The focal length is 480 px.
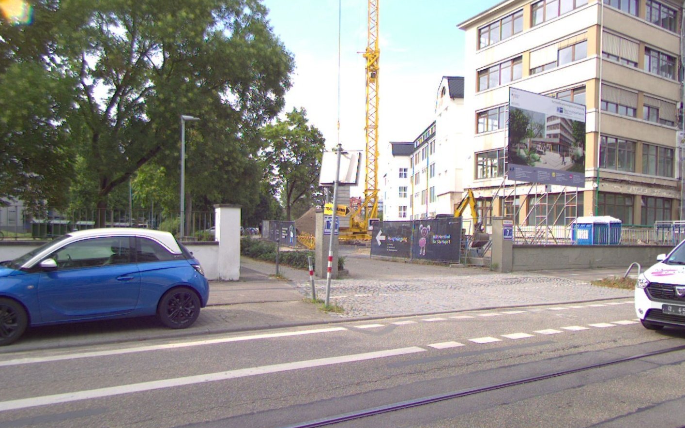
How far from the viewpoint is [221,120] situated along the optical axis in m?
19.6

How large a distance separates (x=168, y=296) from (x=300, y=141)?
116 ft

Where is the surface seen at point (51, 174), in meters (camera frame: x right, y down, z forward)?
(-10.64, -1.38, 17.19)

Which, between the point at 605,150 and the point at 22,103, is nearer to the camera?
the point at 22,103

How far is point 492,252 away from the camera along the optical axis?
1790 cm

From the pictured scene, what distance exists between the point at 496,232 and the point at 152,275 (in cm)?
1373

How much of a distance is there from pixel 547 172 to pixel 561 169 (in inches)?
38.3

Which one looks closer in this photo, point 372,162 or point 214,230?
point 214,230

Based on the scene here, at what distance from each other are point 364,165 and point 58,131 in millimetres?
29740

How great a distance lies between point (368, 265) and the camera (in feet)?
57.1

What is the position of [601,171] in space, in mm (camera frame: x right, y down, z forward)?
(19667, -3102, 36862)

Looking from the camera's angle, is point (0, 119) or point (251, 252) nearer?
point (0, 119)

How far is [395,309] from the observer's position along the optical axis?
919 cm

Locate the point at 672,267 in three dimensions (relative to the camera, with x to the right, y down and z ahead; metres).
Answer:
(5.42, 0.84, 7.95)

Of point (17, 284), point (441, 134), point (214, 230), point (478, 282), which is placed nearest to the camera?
point (17, 284)

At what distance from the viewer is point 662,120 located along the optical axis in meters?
42.6

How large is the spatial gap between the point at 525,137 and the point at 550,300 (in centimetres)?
990

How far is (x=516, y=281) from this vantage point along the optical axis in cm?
1450

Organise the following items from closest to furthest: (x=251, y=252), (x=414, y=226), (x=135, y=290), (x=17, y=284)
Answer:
(x=17, y=284) → (x=135, y=290) → (x=251, y=252) → (x=414, y=226)

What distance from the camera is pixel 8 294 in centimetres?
606

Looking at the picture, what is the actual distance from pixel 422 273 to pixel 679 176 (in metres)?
37.3

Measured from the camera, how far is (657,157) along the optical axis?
43.4m

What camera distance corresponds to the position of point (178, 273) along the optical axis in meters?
7.23
